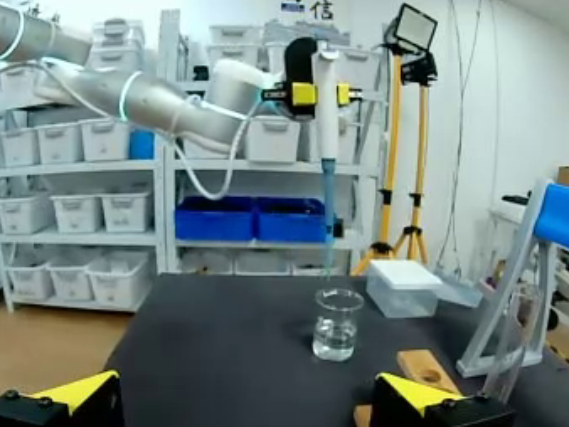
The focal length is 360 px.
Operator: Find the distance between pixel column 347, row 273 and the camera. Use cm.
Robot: ~235.6 cm.
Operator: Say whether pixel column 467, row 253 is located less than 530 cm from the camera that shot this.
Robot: Yes.
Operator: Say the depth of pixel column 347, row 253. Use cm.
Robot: ~237.8 cm.
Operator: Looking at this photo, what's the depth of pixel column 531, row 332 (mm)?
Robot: ~166 mm.
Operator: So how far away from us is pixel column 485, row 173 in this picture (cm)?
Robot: ~254.1 cm.
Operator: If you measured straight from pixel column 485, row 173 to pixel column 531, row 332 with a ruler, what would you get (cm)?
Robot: ~283.0 cm.
